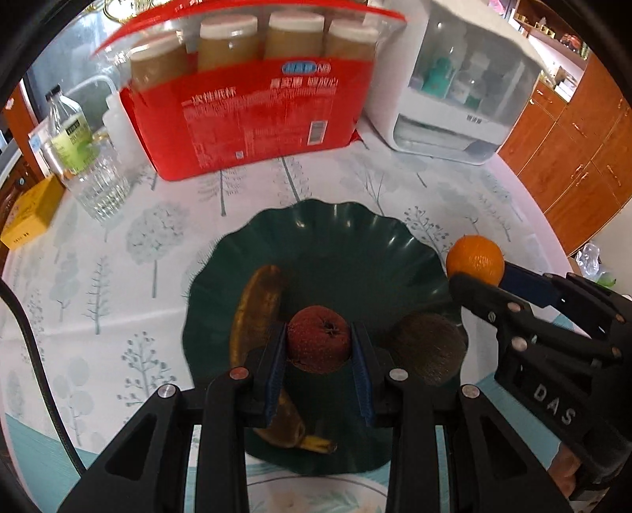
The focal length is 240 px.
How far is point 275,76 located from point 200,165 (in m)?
0.141

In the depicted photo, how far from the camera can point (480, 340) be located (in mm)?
207

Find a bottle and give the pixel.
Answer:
[67,130]

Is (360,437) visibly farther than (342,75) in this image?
No

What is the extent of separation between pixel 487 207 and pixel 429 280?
0.216m

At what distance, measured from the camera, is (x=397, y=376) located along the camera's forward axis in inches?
2.91

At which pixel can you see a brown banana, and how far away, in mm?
(255, 308), 170 mm

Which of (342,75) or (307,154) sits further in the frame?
(307,154)

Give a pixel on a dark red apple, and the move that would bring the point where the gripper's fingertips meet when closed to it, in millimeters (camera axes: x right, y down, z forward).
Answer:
(318, 342), offset (2, -2, -29)

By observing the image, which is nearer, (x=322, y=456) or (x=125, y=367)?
(x=322, y=456)

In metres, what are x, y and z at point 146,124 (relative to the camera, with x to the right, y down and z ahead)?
(-0.169, -0.145, 0.169)

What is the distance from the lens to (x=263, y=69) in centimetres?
16.7

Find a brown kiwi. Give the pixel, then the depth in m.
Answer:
(429, 347), 0.144 m

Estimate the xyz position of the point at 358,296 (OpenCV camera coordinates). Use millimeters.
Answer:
(38, 26, 210)

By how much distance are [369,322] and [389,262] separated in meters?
0.063

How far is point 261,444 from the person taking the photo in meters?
0.133

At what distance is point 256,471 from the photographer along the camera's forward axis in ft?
0.455

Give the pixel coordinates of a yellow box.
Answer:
(28, 217)

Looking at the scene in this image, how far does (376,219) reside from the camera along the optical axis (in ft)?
0.762

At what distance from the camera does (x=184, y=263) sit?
0.706ft

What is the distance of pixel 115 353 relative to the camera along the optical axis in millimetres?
164

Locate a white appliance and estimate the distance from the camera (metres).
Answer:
(458, 91), 0.231 metres

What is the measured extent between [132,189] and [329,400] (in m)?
0.349
